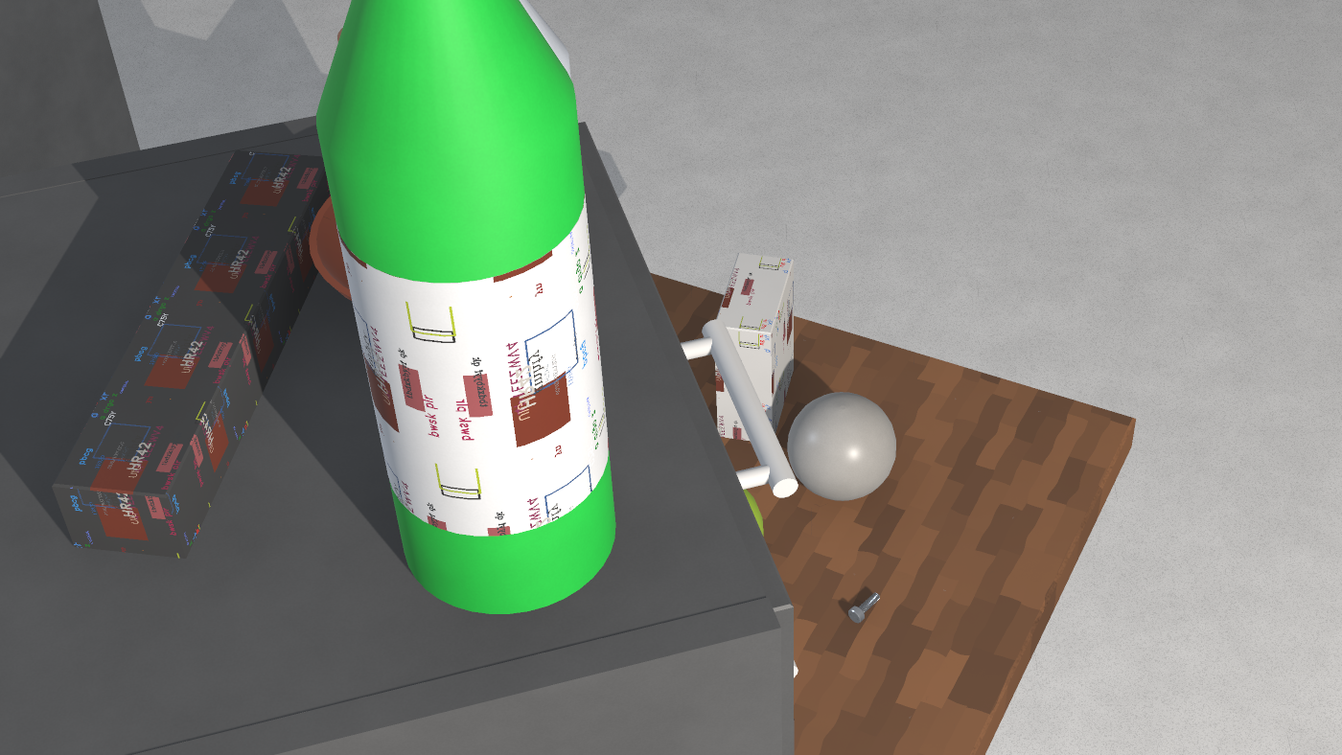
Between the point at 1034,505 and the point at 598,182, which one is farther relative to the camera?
the point at 1034,505

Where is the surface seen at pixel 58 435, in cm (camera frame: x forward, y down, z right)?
(75.3, 2.2, -23.3)

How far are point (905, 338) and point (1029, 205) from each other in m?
0.312

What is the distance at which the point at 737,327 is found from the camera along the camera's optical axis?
1.204 metres

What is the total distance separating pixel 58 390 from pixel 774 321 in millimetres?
531

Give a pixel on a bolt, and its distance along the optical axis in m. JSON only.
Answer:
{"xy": [866, 606], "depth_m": 1.156}

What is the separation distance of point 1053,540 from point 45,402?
0.645 m

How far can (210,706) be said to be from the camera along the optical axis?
656mm

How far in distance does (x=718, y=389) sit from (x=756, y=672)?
0.568 meters

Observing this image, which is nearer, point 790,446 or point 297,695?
point 297,695

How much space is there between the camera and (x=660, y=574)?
0.689 metres

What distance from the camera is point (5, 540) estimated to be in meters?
0.714

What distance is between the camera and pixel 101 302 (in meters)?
0.809

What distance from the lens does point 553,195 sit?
1.884ft

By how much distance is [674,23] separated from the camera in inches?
116.13

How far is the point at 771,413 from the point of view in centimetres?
124.5

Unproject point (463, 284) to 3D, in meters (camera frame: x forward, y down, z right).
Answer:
(0.576, -0.027, -0.060)
